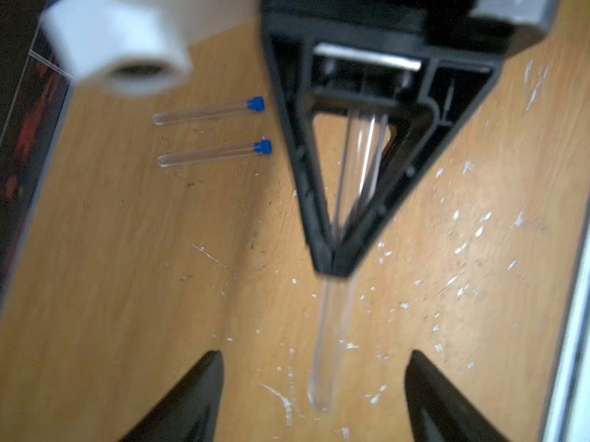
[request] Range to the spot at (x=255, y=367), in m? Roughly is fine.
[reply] About 0.30 m.
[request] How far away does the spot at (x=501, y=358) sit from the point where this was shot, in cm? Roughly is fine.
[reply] About 25 cm.
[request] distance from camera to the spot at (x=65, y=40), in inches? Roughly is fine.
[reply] About 3 in.
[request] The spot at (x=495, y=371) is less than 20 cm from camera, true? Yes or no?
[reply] No.
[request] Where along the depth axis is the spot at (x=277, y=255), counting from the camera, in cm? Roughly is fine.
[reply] About 31 cm.
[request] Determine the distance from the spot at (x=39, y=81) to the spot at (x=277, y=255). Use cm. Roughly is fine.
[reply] About 43 cm.
